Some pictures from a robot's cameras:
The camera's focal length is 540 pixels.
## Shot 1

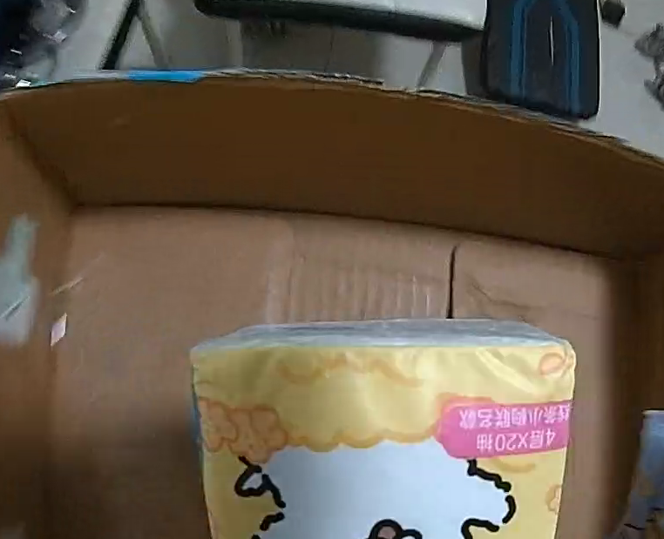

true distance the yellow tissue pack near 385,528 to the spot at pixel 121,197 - 0.22 metres
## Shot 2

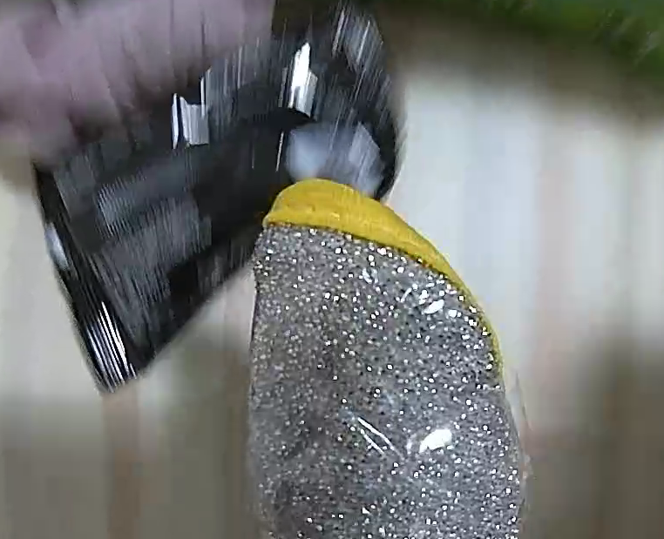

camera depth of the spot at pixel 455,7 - 0.17 metres
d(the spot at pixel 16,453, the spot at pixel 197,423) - 0.06 metres
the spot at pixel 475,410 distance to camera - 0.08 metres
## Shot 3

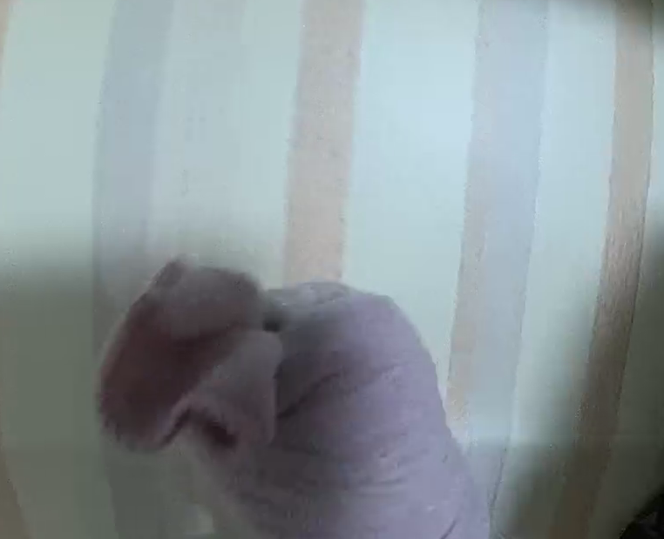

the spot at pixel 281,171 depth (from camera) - 0.08 metres
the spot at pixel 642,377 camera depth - 0.10 metres
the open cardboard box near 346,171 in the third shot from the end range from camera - 0.23 metres
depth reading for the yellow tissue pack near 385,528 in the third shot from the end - 0.08 metres
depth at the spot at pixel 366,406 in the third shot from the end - 0.08 metres
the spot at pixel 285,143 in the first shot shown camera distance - 0.21 metres
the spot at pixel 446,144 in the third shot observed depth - 0.09 metres
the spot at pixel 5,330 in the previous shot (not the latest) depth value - 0.14 metres
